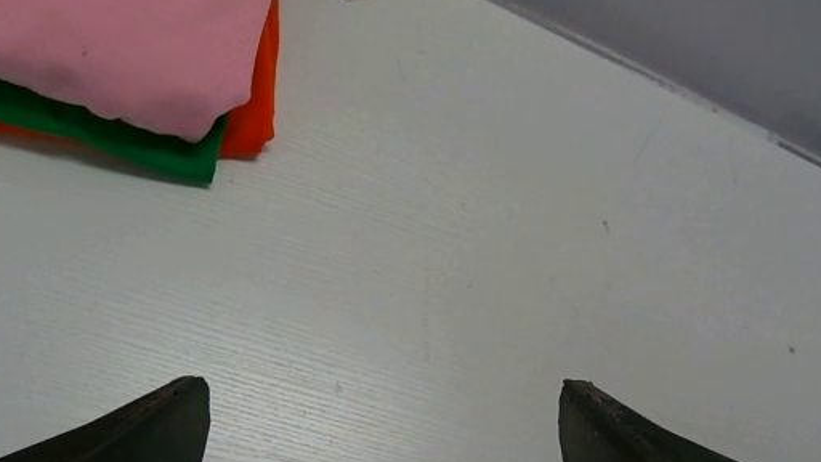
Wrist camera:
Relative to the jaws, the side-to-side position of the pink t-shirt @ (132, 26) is 0.14m to the left.
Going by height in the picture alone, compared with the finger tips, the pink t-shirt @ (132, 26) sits higher.
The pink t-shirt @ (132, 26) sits 0.32m from the camera.
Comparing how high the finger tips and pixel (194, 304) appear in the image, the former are lower.
